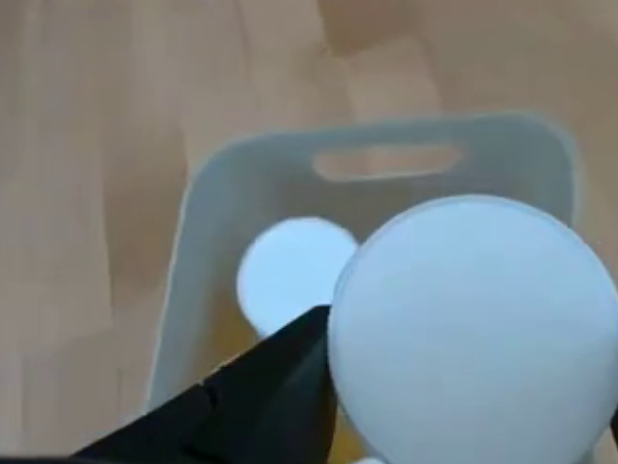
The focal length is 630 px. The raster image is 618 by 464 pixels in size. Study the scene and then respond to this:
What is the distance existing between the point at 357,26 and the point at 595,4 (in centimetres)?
12.6

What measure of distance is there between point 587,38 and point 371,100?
11.3cm

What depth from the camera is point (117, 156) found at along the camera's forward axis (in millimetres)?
357

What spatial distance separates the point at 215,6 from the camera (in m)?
0.386

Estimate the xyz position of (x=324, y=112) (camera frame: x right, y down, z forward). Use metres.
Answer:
(0.009, -0.061, 0.325)

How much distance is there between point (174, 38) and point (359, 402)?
1.104ft

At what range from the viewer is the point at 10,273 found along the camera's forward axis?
0.341m

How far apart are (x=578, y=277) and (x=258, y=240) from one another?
0.151m

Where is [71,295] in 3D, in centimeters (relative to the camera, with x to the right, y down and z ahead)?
(-11.1, 3.0, 32.4)

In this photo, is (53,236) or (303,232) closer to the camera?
(303,232)

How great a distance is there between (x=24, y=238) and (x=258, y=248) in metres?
0.176

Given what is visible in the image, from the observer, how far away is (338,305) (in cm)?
9.3

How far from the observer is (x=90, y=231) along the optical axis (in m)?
0.339

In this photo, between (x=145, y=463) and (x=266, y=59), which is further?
(x=266, y=59)

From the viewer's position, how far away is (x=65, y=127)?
14.90 inches

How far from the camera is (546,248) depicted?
8.9 cm

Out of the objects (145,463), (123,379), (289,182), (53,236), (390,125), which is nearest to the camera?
(145,463)

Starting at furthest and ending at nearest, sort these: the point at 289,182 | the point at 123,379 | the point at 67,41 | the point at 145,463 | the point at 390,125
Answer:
1. the point at 67,41
2. the point at 123,379
3. the point at 289,182
4. the point at 390,125
5. the point at 145,463

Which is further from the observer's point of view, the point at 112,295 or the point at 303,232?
the point at 112,295

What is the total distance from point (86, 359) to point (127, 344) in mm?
19

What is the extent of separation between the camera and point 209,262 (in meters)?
0.236

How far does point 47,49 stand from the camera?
1.357 feet

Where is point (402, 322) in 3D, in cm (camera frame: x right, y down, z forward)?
(1.4, 1.3, 9.0)
